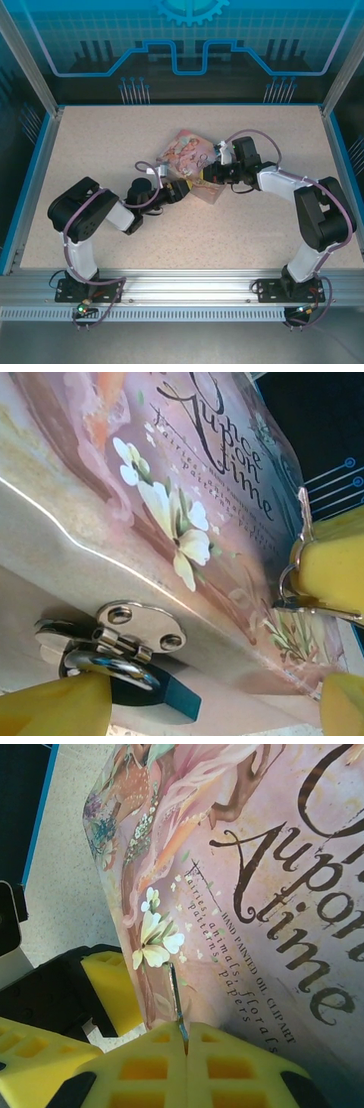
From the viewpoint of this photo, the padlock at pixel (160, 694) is 89 millimetres away.
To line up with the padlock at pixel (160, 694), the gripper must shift left.
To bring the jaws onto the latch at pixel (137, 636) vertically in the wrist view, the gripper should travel 19 millimetres up.
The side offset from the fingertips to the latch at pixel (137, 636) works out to 16 millimetres left.
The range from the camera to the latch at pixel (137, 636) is 83 millimetres.
